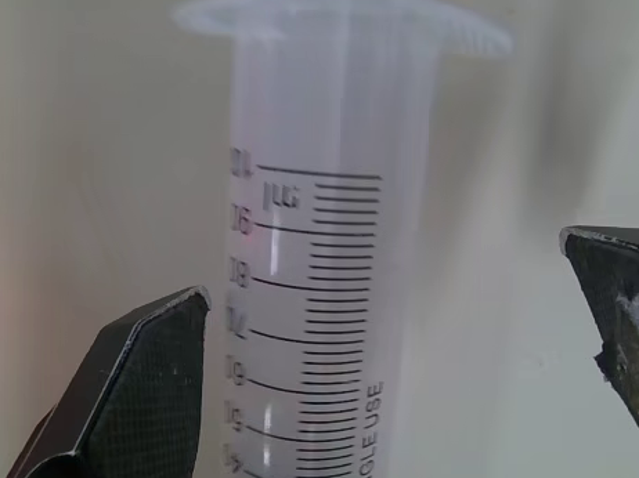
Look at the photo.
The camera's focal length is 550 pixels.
[request] Report the depth value at the spot at <278, 25>. (in centimetres) Just the number.
[reply] 7.9
[request] Compared to the spot at <172, 350>, how much farther from the lens is the spot at <551, 40>? (in centimetres) Just the number.
[reply] 2.4
[request] Depth to the spot at <533, 202>, please. (in centimetres) Just the number.
[reply] 11.8
[request] I need to know if the spot at <332, 49> is closer than 10cm to the camera.
[reply] yes
